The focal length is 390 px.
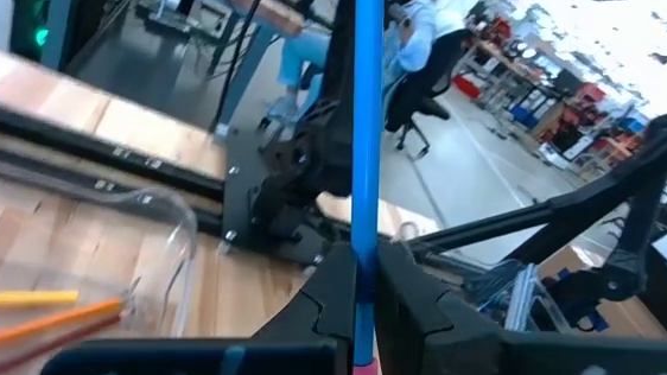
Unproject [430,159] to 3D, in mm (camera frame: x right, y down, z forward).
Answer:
(911, -261, 3645)

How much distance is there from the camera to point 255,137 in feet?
1.764

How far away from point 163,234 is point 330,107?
205 millimetres

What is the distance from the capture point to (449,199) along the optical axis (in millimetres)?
3170

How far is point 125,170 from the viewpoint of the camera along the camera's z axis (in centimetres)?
39.1

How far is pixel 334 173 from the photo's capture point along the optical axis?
38.1 centimetres

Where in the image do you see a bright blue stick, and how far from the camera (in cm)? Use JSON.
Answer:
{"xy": [366, 121], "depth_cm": 9.8}

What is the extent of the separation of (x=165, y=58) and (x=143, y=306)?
2.116 metres

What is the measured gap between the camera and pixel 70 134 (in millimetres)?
369

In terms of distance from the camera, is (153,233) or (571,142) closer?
(153,233)

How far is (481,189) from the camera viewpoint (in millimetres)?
3688

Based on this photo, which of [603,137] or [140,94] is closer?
[140,94]

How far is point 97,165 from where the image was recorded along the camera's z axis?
1.247ft

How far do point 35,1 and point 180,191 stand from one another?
1.466 meters

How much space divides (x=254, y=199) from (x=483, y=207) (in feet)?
10.788

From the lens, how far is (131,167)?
1.287 feet

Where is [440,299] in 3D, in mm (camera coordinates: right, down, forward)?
(20, 21, 72)

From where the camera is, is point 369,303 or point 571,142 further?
point 571,142
